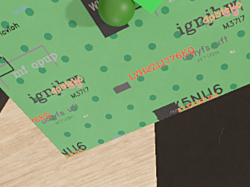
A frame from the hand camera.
The ball seen at (116, 7) and point (6, 127) differ in depth, and the closer of them is the ball seen at (116, 7).
Looking through the camera, point (88, 4) is about 36 cm away.
The z-distance from the camera to point (2, 47) is 40 cm.
Between point (217, 185) and point (150, 140), the more distant from the lens is point (150, 140).
